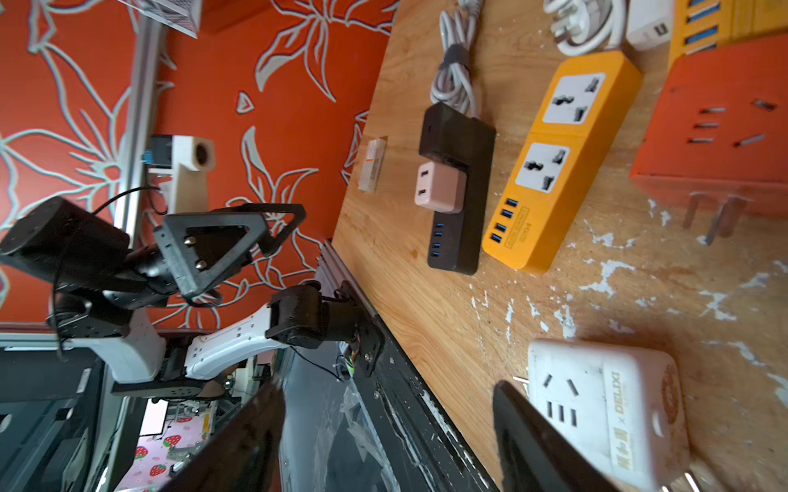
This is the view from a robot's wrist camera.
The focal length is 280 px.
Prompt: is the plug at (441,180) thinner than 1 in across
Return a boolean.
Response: False

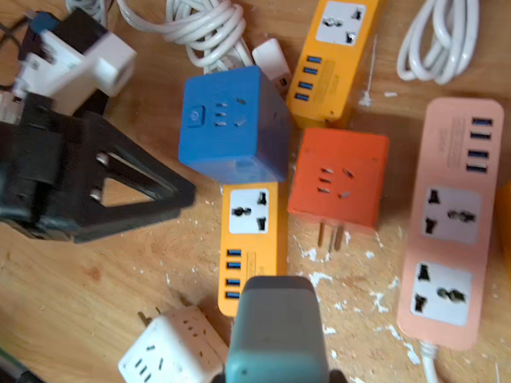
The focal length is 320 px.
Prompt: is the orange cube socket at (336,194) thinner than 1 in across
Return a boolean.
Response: False

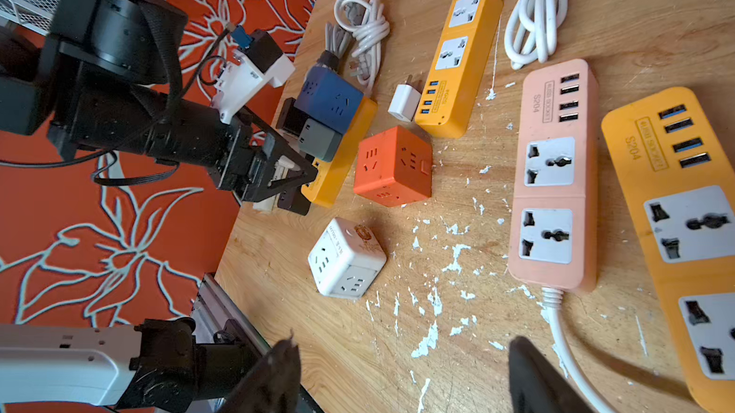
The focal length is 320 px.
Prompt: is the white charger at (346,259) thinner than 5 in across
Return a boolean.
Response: True

